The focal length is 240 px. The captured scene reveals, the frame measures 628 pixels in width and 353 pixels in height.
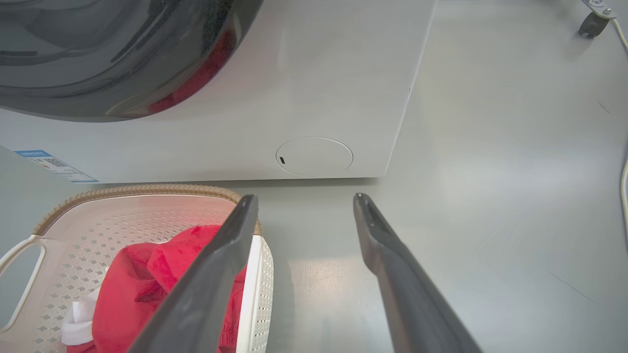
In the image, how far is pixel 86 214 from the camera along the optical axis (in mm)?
300

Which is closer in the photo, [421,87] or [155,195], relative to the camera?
[155,195]

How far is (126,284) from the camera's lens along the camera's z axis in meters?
0.27

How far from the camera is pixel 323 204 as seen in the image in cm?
41.2

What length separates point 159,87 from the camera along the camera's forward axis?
0.22m

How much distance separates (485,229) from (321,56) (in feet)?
1.08

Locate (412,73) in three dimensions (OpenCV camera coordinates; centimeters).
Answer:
(9.7, -11.9, 23.3)

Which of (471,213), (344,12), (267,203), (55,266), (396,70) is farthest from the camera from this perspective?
(267,203)

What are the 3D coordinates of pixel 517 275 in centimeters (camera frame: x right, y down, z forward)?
(27.1, 10.8, 30.9)

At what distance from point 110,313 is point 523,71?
792mm

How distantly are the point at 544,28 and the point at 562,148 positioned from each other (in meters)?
0.37

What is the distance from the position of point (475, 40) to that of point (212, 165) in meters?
0.64

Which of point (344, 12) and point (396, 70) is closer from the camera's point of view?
point (344, 12)

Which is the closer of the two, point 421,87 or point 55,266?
point 55,266

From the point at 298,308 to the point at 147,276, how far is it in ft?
0.66

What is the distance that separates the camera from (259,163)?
0.38 meters

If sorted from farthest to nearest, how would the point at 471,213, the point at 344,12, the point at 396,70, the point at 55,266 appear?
the point at 471,213 → the point at 55,266 → the point at 396,70 → the point at 344,12

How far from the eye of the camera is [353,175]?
15.58 inches

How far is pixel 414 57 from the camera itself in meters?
0.22

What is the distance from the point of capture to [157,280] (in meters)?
0.28

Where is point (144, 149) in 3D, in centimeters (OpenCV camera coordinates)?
(-26.0, -7.0, 36.3)

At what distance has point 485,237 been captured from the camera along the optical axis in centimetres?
34.1

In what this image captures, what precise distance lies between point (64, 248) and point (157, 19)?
0.975 ft
